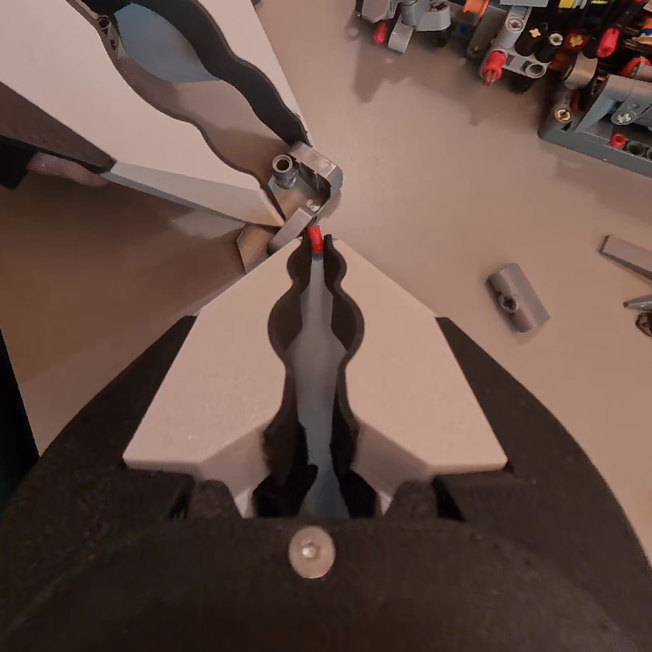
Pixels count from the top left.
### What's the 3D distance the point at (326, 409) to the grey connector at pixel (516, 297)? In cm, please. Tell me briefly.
My estimate is 8.0 cm.

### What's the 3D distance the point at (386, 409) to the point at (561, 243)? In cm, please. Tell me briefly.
My estimate is 12.5 cm.

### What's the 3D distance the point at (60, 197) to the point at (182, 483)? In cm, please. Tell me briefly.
My estimate is 14.5 cm.

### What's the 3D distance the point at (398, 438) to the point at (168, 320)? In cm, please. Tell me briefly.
My estimate is 10.8 cm.

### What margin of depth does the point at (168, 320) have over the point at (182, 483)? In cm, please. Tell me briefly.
8.5 cm farther.

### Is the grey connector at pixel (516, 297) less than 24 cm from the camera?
Yep

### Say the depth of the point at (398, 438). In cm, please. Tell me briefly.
I'd estimate 7.1 cm.

